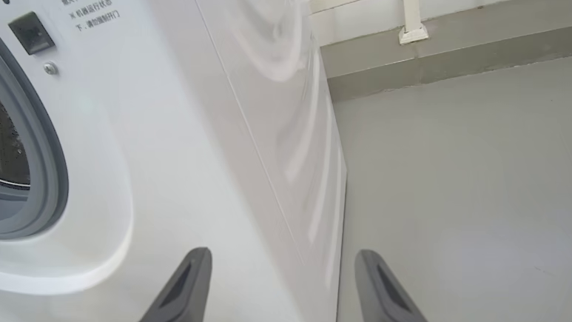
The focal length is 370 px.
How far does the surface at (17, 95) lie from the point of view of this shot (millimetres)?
Approximately 249 millimetres
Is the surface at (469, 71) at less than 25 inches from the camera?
No
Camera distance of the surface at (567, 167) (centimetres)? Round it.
Approximately 59 centimetres
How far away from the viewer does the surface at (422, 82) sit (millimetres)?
Approximately 924 millimetres
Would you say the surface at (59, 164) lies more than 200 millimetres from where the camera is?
Yes
